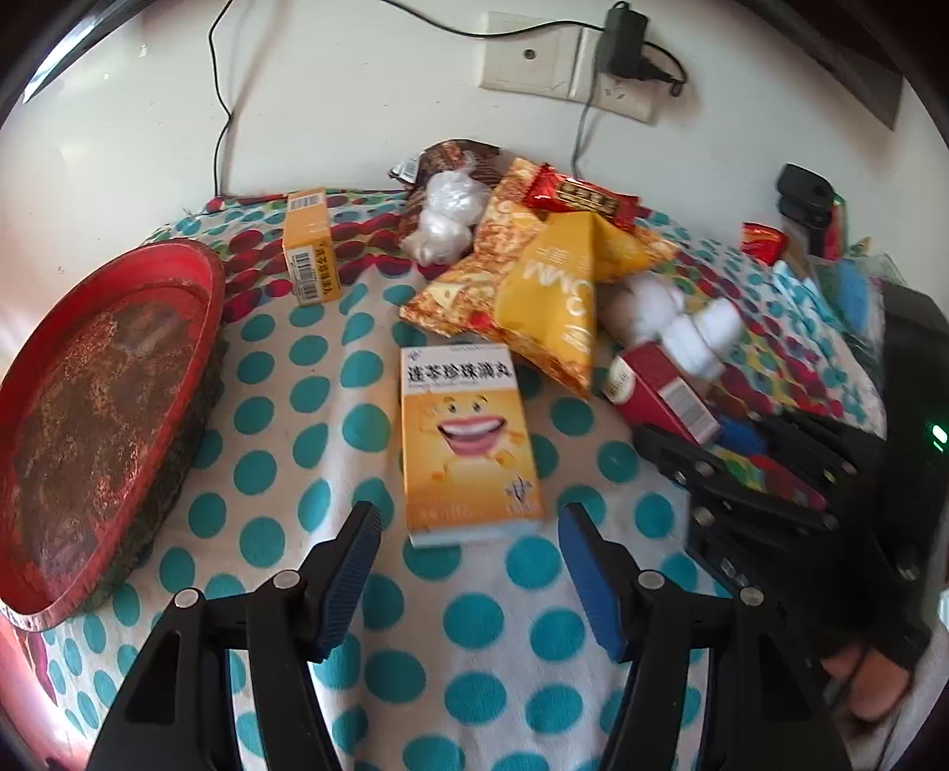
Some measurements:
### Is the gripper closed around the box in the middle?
No, the jaws are open and not holding the box.

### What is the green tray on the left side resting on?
The tray is red; it's on a patterned cloth.

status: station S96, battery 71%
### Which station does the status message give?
Station S96

### Grasp planning: width of the yellow box at <466, 439> (centimetres)? Tell me briefly.
4.9cm wide.

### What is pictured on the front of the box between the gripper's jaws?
A smiling cartoon mouth with eyes

